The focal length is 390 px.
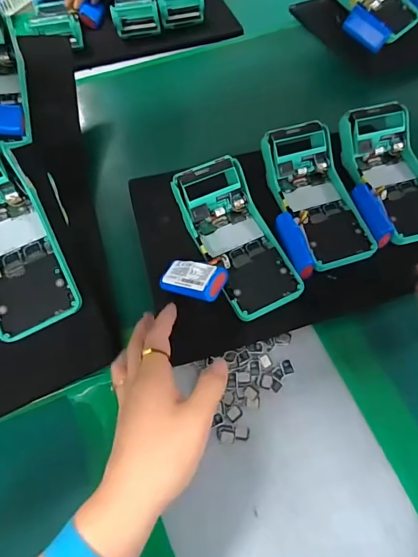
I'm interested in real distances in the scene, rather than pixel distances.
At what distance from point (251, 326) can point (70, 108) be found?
0.383m

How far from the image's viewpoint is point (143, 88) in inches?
35.35

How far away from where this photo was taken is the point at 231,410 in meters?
0.368

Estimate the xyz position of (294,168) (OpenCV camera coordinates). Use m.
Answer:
(0.101, -0.129, 0.438)

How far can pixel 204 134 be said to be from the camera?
3.100 feet

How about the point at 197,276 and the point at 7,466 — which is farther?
the point at 7,466

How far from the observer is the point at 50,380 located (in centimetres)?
48.2

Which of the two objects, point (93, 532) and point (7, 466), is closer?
point (93, 532)

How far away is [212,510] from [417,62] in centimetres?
77.0

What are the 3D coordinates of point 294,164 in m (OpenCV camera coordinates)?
(0.100, -0.133, 0.436)

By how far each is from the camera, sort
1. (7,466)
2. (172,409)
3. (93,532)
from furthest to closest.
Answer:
(7,466), (172,409), (93,532)

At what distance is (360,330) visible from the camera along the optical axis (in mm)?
392

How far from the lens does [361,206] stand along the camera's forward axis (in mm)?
410

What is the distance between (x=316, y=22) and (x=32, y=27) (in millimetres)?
482

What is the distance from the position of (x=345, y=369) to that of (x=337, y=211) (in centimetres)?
17.2

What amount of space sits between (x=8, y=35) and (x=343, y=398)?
571 millimetres

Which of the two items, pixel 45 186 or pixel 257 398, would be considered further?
pixel 45 186

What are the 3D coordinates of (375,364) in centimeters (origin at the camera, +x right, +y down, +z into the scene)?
(16.4, 8.4, 37.8)

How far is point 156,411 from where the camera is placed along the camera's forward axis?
274mm

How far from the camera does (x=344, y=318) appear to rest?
1.306 ft

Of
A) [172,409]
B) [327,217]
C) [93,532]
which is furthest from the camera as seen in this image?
[327,217]

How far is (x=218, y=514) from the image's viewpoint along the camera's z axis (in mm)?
331

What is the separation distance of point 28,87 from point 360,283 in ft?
1.616
